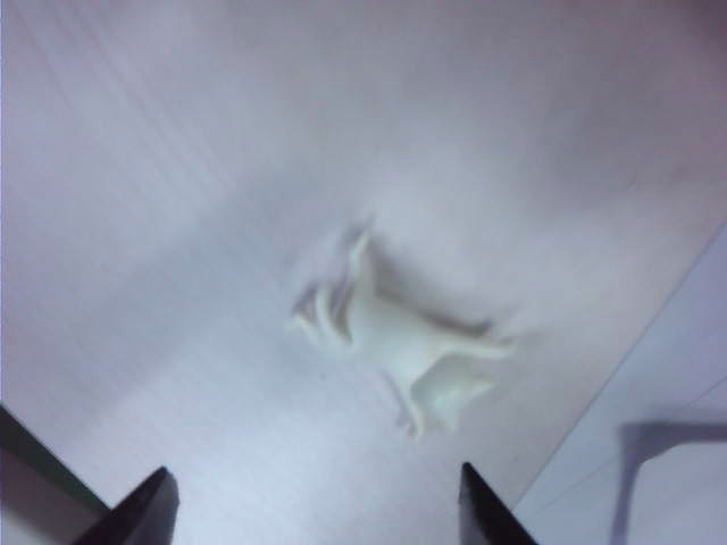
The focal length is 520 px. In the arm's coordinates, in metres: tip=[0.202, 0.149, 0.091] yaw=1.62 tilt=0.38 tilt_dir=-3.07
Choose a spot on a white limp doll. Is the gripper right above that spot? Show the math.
White limp doll: pixel (399, 340)
Going straight down, the gripper lands at: (346, 354)
Error right in the image ~ 0.016 m
Error up in the image ~ 0.005 m
Image right, in the arm's axes = (cos(yaw), sin(yaw)) = (cos(1.62), sin(1.62)) = (-0.049, 0.999)
Image up, in the arm's axes = (-sin(yaw), cos(yaw)) = (-0.999, -0.049)
Move = error right * image right + error up * image up = 0.016 * (-0.049, 0.999) + 0.005 * (-0.999, -0.049) = (-0.006, 0.016) m
Target = tip + move = (0.202, 0.149) + (-0.006, 0.016) = (0.196, 0.165) m
Distance to move = sqrt((-0.006)**2 + 0.016**2) = 0.017 m
Lined up (within 0.02 m)? 0.017 < 0.02, so yes
